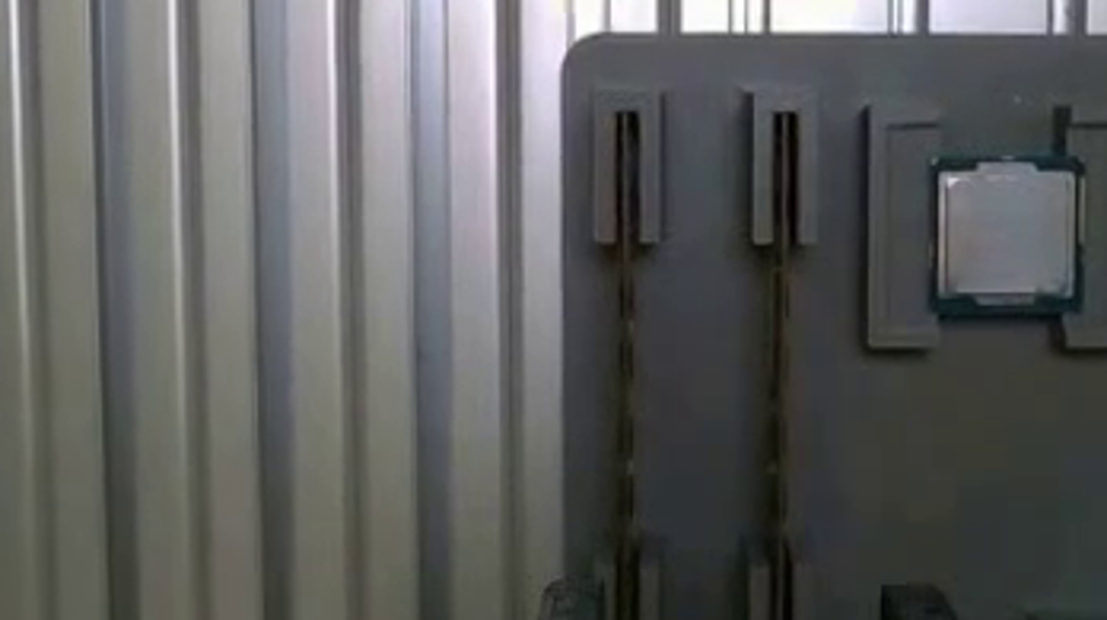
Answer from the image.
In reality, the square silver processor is 3 centimetres wide.
